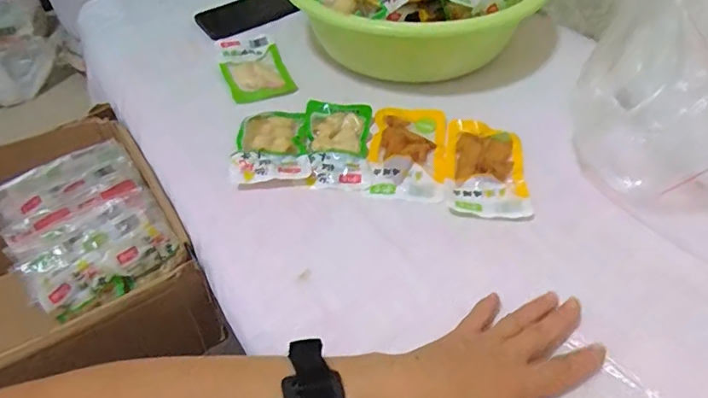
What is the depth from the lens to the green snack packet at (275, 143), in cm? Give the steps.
Opposite edges: (229, 166), (311, 166)
Physical size across the view ≈ 8.8 cm
Size in the image = 311 - 229 = 82 px
Focal length ≈ 510 px
Depth = focal length · physical size / size in the image = 510 · 8.8 / 82 = 54.7 cm
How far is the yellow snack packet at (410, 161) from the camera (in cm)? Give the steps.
Opposite edges: (405, 108), (405, 200)
Physical size across the view ≈ 9.9 cm
Size in the image = 200 - 108 = 92 px
Depth = focal length · physical size / size in the image = 510 · 9.9 / 92 = 54.9 cm
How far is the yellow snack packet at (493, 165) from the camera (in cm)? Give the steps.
Opposite edges: (481, 121), (481, 218)
Physical size across the view ≈ 10.0 cm
Size in the image = 218 - 121 = 97 px
Depth = focal length · physical size / size in the image = 510 · 10.0 / 97 = 52.6 cm
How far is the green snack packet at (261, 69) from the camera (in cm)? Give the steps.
Opposite edges: (222, 75), (282, 61)
Physical size across the view ≈ 8.3 cm
Size in the image = √((282 - 222)² + (75 - 61)²) = 62 px
Depth = focal length · physical size / size in the image = 510 · 8.3 / 62 = 68.3 cm
